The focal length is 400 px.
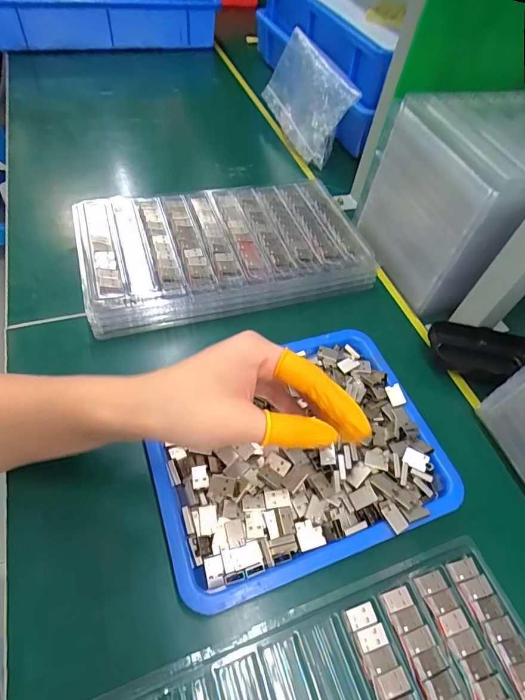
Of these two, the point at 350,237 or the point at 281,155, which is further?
the point at 281,155

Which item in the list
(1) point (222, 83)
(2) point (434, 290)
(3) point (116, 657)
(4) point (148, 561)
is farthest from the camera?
(1) point (222, 83)

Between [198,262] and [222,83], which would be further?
[222,83]

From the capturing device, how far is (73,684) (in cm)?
23.3

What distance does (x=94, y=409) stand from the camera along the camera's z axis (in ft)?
0.73

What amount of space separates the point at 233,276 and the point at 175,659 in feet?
0.99

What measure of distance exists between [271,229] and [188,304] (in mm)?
137

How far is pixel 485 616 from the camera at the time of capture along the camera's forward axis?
0.885 feet

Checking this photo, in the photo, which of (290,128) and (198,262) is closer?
(198,262)

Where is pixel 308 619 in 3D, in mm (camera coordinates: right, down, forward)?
(29, 174, 259)

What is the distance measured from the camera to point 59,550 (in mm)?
279

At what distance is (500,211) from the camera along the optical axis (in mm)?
336

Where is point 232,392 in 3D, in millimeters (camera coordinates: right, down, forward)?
(-16, 23, 216)

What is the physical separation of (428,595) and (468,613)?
0.03 m

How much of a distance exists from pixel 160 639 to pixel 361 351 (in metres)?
0.27

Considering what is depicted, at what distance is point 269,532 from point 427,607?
0.12 m

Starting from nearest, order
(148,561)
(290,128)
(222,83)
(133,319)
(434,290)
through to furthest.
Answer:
(148,561) → (133,319) → (434,290) → (290,128) → (222,83)

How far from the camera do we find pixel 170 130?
0.77 meters

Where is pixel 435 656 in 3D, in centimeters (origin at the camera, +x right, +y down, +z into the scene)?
(10.9, 19.4, 25.4)

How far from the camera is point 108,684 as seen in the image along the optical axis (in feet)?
0.77

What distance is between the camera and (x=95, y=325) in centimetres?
36.1

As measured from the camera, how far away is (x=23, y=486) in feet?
0.96

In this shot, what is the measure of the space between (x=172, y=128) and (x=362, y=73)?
1.255ft
